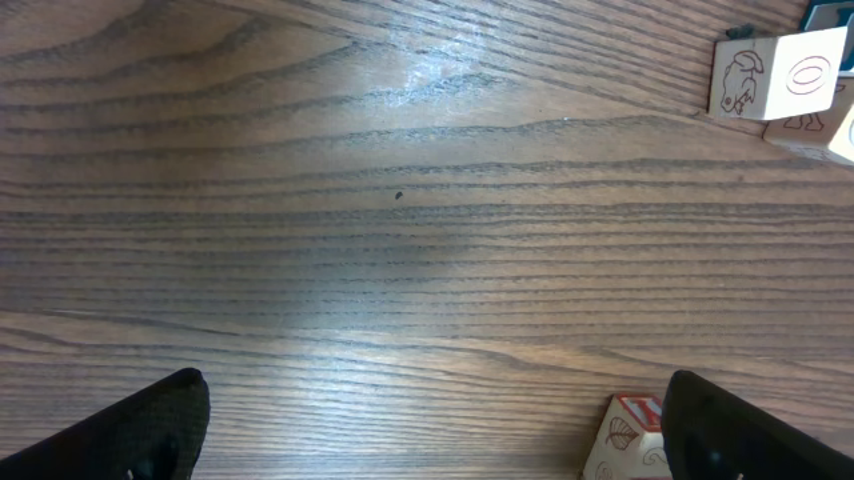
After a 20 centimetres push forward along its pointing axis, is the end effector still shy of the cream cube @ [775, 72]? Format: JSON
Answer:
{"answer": false}
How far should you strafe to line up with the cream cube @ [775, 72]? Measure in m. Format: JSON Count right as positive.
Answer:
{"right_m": 0.131}
